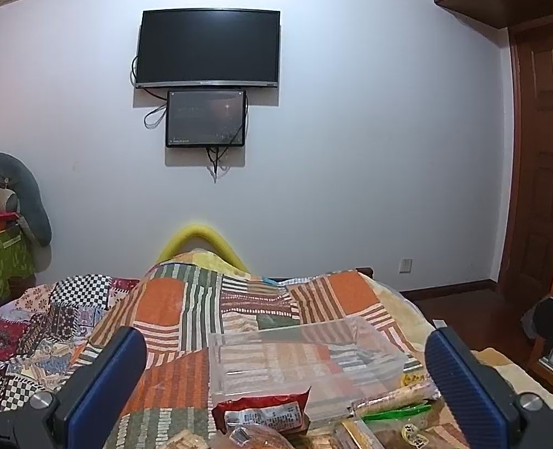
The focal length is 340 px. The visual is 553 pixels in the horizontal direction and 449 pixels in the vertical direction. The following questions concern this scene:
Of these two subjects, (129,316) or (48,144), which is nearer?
(129,316)

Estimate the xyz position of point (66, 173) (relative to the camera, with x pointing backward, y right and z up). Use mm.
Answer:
(-1550, -1142, 284)

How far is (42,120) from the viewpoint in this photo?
1.465 meters

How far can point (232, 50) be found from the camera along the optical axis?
5.039 ft

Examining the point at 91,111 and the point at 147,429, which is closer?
the point at 147,429

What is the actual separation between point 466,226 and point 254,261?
1.485 metres

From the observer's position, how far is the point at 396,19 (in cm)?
171.2

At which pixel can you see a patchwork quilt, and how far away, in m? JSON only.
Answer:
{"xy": [199, 312], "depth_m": 0.793}

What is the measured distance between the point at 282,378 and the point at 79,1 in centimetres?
211.2

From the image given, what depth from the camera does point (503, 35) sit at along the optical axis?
1.820m

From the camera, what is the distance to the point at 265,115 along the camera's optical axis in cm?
170.3

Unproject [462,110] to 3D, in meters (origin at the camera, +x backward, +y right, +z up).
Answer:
(-1.906, 1.238, 0.774)

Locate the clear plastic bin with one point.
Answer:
(303, 361)

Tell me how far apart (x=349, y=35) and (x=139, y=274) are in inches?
71.10

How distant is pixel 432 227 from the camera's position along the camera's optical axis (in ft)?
6.653

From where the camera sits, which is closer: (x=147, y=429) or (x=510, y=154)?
(x=147, y=429)

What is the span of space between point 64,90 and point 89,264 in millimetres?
980

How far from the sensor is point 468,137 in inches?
76.72

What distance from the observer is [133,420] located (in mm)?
372
